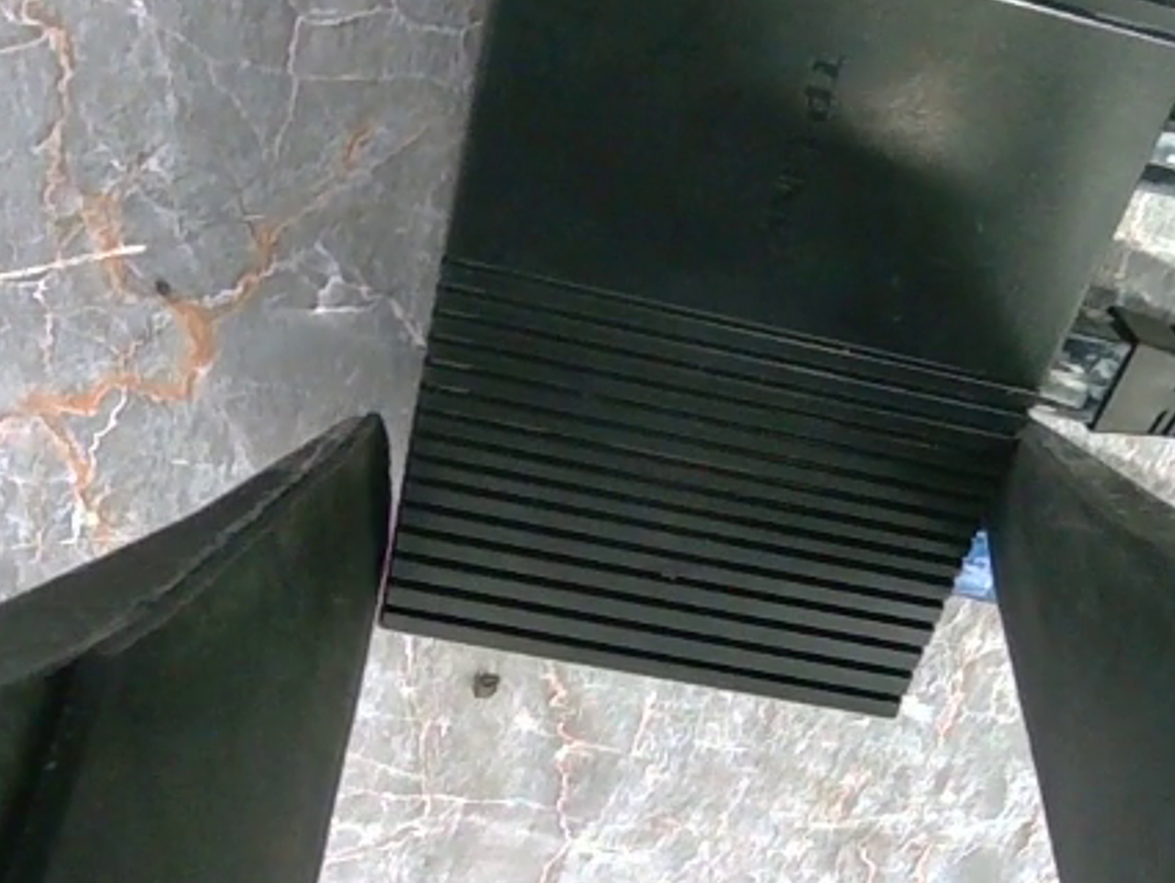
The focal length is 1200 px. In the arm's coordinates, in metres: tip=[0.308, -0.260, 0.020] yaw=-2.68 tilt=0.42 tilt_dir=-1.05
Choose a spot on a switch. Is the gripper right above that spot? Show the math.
Switch: pixel (784, 147)
Spot straight below the gripper: (687, 436)
Error right in the image ≈ 0.011 m
Error up in the image ≈ 0.044 m
Image right, in the arm's axes = (cos(yaw), sin(yaw)) = (cos(-2.68), sin(-2.68)) = (-0.895, -0.445)
Image up, in the arm's axes = (-sin(yaw), cos(yaw)) = (0.445, -0.895)
Move = error right × image right + error up × image up = 0.011 × (-0.895, -0.445) + 0.044 × (0.445, -0.895) = (0.010, -0.044) m
Target = tip + move = (0.308, -0.260) + (0.010, -0.044) = (0.318, -0.304) m
Length of the move = √(0.010² + (-0.044)²) = 0.045 m
Lined up (within 0.02 m)? 0.045 ≥ 0.02, so no
